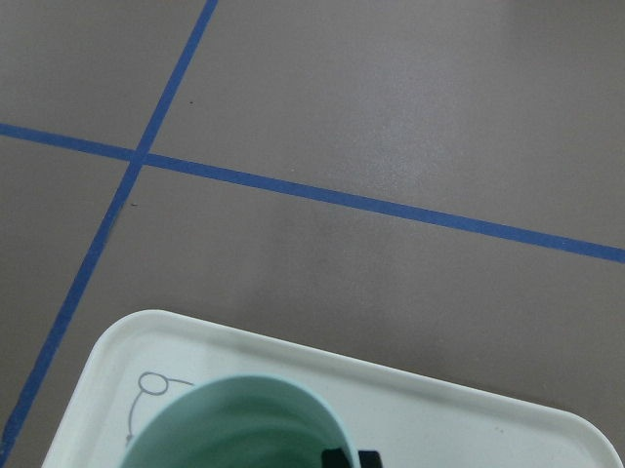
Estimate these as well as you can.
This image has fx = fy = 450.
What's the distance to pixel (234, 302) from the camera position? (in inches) ~11.3 in
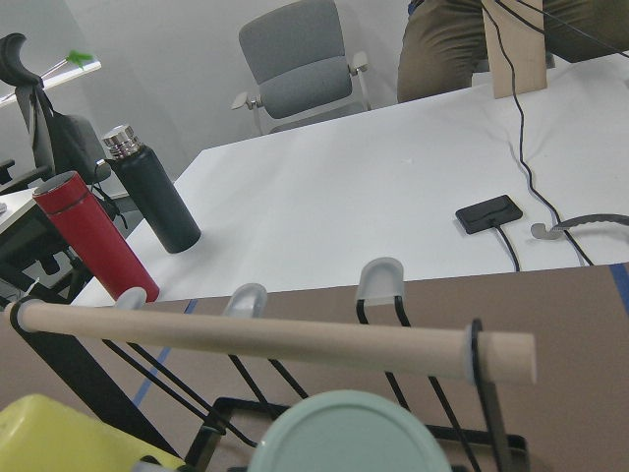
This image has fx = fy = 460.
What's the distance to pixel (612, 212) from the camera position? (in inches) ~21.7 in
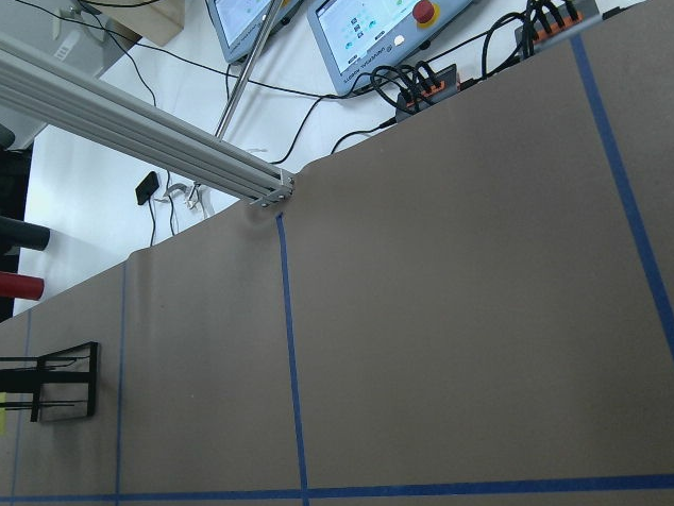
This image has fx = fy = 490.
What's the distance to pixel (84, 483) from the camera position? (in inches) ~33.4 in
